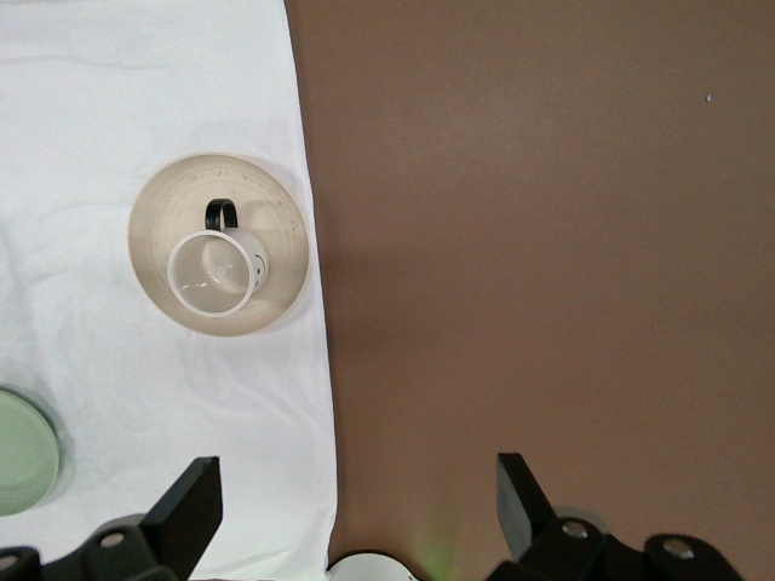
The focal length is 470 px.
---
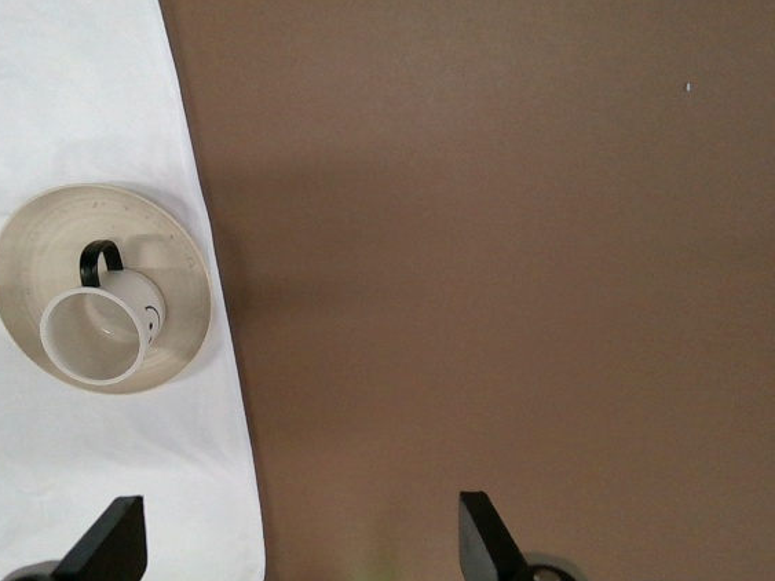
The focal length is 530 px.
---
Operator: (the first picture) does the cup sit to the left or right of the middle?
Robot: left
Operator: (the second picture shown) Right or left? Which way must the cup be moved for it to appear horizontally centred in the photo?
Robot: right
